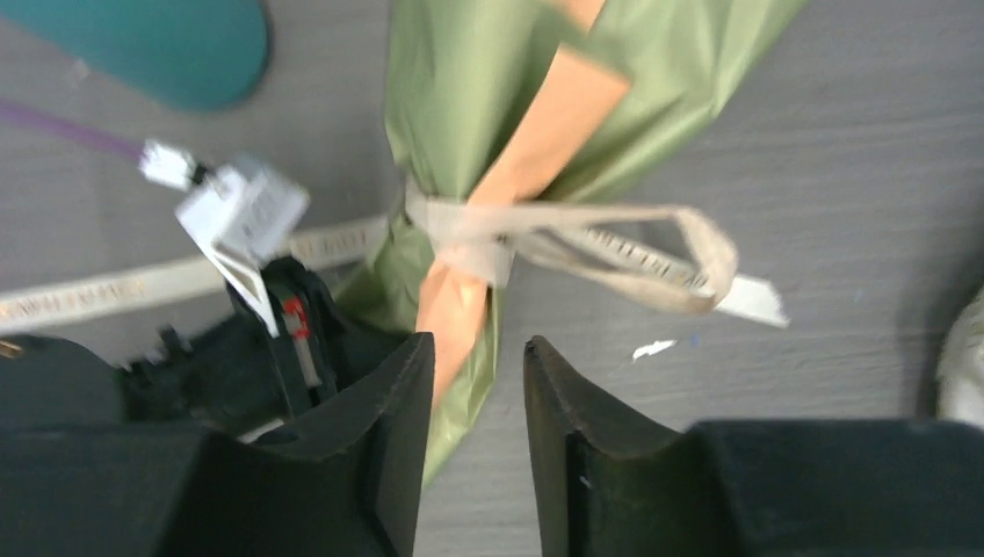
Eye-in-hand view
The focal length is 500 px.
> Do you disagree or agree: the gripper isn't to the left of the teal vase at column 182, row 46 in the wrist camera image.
agree
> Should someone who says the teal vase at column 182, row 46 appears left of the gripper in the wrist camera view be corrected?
no
